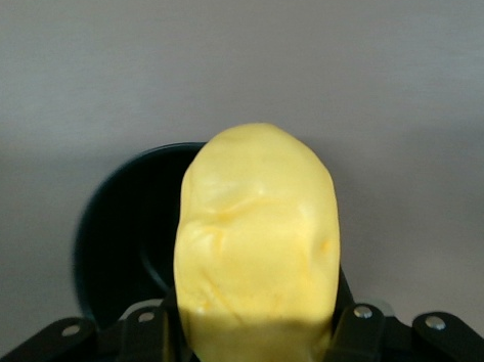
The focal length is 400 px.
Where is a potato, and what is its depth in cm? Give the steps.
Position in the image: (257, 252)
Opposite edges: (175, 250), (339, 250)
Size in the image = 339 − 175 = 164 px
Real size ≈ 4.9 cm
Depth = focal length × real size / size in the image = 400 × 4.9 / 164 = 12.0 cm
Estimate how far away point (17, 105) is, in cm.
34.8
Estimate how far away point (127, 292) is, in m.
0.294
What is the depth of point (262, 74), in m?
0.327
